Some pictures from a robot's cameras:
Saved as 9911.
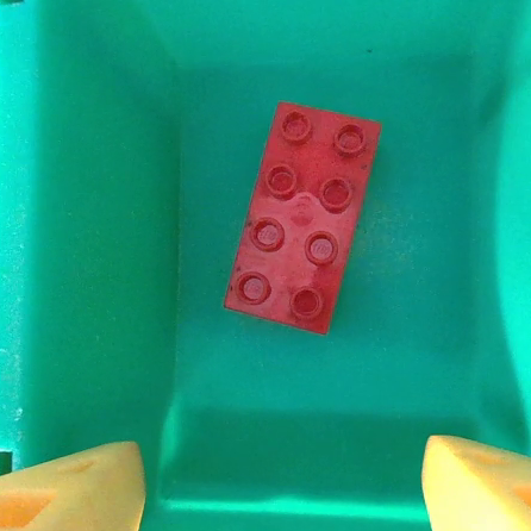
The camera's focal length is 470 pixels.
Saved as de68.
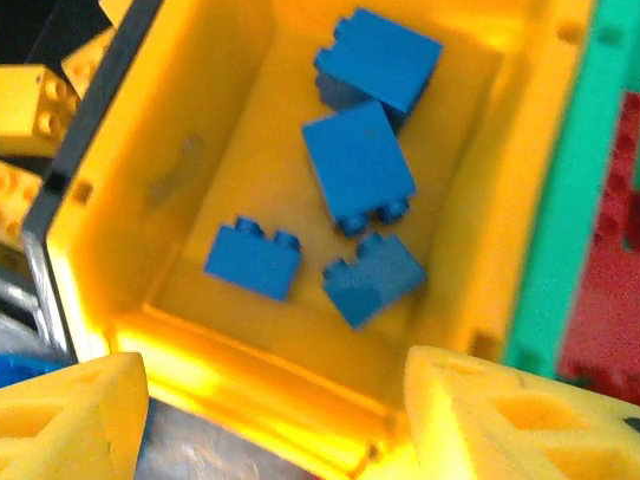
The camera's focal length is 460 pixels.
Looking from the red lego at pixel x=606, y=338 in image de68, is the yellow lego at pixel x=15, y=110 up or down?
up

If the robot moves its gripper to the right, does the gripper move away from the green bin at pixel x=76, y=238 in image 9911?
yes

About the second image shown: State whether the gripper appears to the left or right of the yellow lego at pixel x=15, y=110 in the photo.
right

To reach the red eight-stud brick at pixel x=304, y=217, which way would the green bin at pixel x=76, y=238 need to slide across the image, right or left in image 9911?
right

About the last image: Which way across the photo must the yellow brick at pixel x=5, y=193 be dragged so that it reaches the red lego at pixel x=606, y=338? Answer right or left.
right

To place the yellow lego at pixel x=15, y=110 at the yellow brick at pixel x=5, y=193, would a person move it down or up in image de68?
down

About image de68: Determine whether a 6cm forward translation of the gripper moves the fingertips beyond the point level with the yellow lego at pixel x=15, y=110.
no

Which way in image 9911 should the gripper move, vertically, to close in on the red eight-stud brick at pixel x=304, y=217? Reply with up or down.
up

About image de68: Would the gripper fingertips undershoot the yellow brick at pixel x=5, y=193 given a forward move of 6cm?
yes

